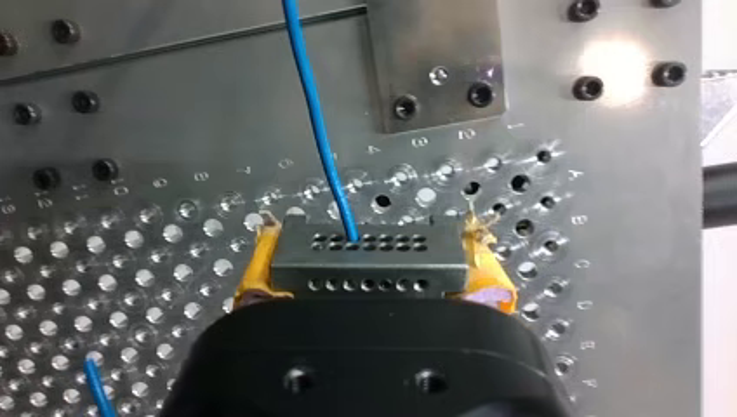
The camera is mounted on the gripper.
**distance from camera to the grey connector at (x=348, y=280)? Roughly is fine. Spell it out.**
eleven centimetres

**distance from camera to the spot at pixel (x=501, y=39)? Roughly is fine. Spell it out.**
twenty-one centimetres

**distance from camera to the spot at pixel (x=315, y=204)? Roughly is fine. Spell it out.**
twenty-four centimetres

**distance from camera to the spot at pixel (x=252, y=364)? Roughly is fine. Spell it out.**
seven centimetres

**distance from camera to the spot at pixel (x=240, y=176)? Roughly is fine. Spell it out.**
twenty-four centimetres

